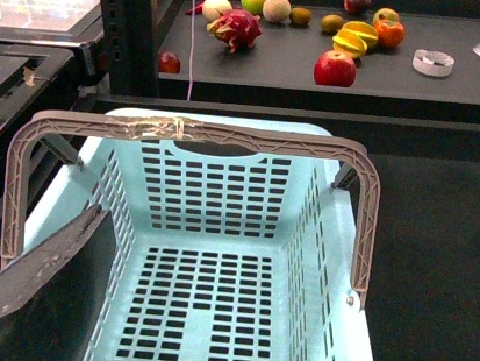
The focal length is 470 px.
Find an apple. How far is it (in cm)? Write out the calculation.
Position in the image: (335, 68)
Edge pixels: (315, 66), (356, 70)
Apparent size = sqrt((356 - 315)^2 + (70 - 66)^2) = 41 px
Real size: about 9.2 cm
Distance from the camera = focal length * real size / apparent size = 470 * 9.2 / 41 = 105.5 cm
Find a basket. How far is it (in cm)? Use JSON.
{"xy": [234, 309], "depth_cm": 57.5}
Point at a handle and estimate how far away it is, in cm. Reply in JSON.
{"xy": [50, 125], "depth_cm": 35.6}
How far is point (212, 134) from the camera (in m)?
0.344
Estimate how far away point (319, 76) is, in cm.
107.6
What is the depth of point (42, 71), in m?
0.744
